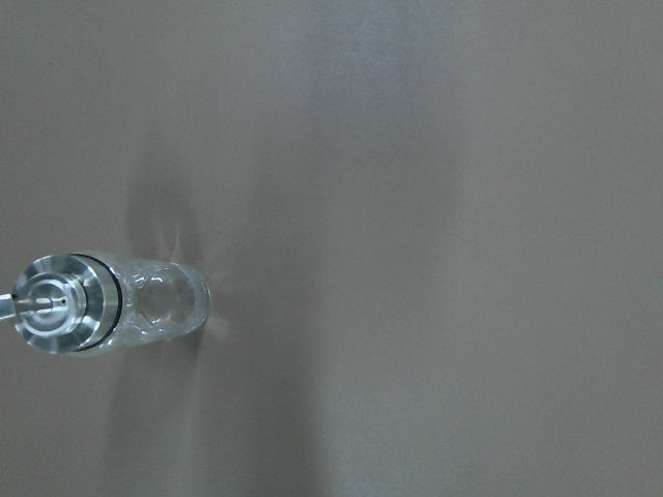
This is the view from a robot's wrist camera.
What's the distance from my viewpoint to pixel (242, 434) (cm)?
40.2cm
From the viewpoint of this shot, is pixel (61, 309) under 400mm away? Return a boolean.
True
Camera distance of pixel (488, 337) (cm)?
40.4cm
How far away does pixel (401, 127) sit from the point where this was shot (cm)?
41.8cm
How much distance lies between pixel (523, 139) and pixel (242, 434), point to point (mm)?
348mm
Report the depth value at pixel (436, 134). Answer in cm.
41.7cm
